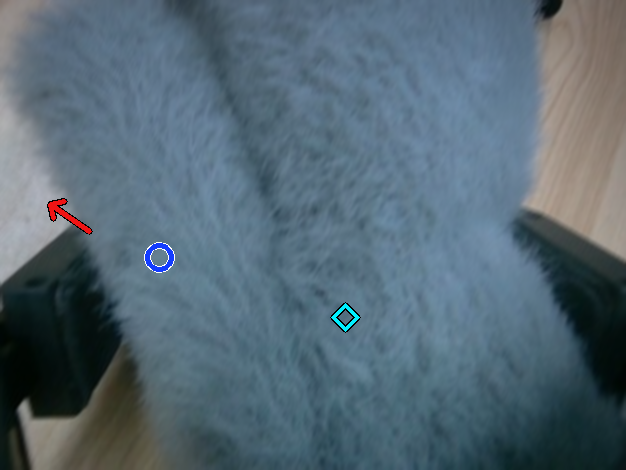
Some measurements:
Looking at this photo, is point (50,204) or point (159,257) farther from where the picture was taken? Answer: point (50,204)
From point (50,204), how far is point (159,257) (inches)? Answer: 2.1
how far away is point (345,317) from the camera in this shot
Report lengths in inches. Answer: 2.5
